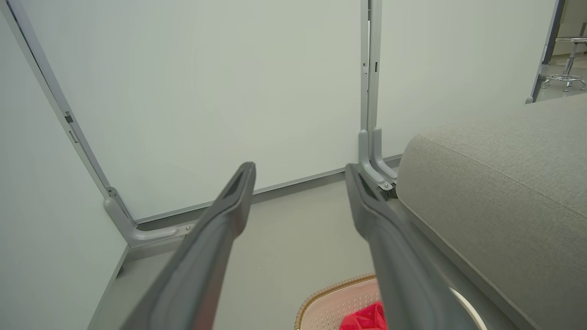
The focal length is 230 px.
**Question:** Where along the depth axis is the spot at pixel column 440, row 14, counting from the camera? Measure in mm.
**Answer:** That's 828mm.

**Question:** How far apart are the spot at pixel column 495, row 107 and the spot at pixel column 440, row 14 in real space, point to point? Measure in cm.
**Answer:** That's roughly 59.0cm.

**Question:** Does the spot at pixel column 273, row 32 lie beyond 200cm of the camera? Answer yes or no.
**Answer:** no

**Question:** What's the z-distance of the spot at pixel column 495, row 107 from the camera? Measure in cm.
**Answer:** The spot at pixel column 495, row 107 sits about 108.3cm away.

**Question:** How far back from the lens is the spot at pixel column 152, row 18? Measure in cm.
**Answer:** Roughly 60.9cm.

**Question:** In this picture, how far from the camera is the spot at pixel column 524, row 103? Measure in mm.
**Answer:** Around 1138mm.

